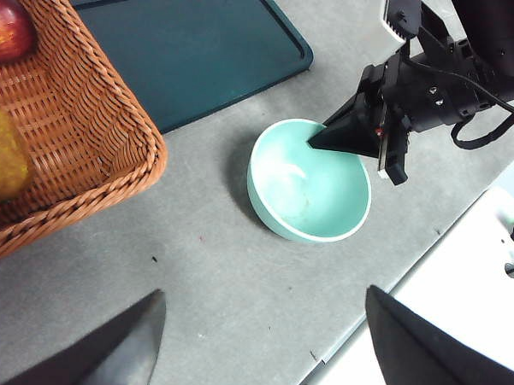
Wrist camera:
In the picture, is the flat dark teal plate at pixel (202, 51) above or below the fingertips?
above

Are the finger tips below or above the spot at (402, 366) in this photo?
above

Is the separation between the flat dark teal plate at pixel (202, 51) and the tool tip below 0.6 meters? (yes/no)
yes

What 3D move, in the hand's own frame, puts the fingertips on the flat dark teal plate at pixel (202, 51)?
left: 0.071 meters / up: 0.080 meters / forward: 0.346 meters

